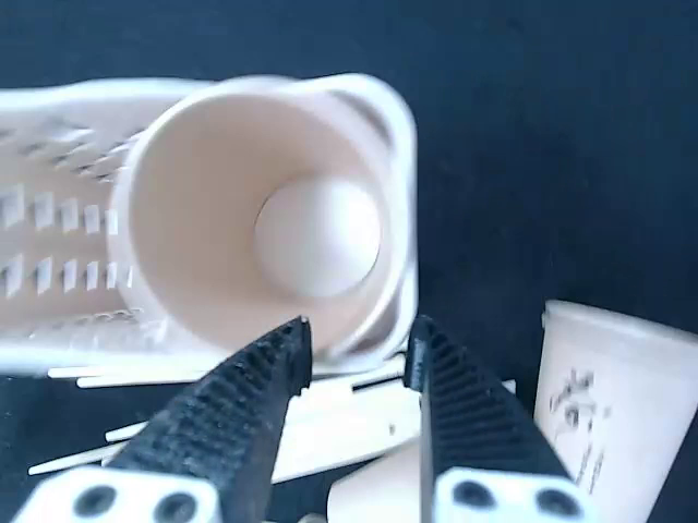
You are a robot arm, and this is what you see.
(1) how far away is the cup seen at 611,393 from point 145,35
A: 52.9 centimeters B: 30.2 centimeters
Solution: B
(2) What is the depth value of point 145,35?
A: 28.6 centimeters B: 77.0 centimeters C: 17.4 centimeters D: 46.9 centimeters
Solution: A
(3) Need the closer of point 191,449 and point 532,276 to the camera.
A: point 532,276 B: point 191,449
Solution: B
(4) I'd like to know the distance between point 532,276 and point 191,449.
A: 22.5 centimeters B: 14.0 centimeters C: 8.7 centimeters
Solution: A
